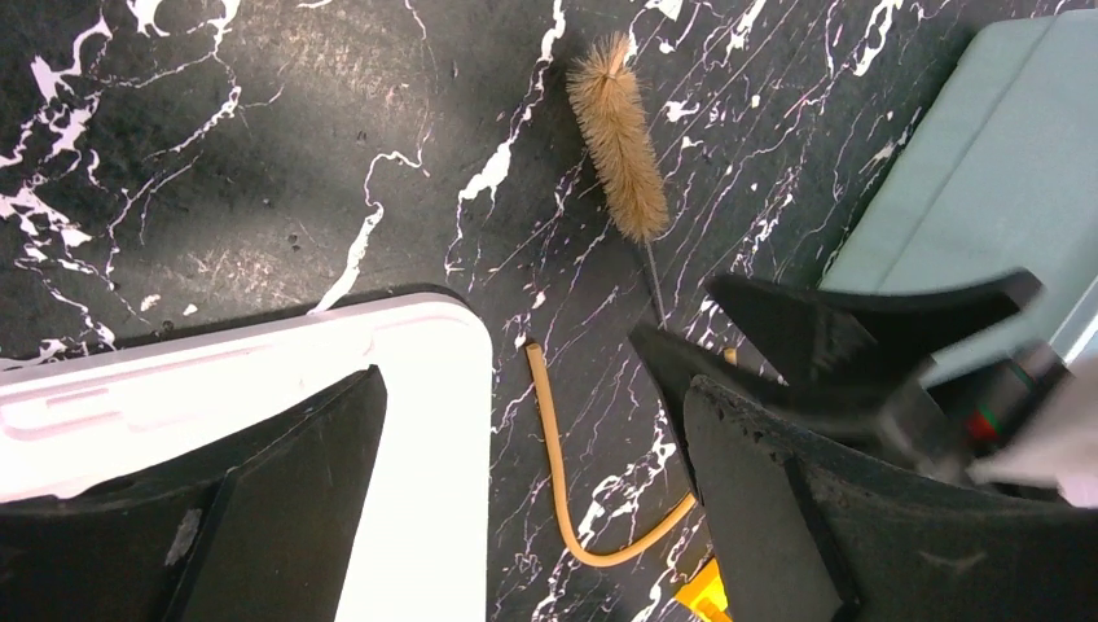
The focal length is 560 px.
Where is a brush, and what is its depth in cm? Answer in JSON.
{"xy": [604, 91], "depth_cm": 20.8}
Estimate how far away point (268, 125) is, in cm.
17.6
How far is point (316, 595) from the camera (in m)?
0.11
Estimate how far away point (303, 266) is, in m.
0.20
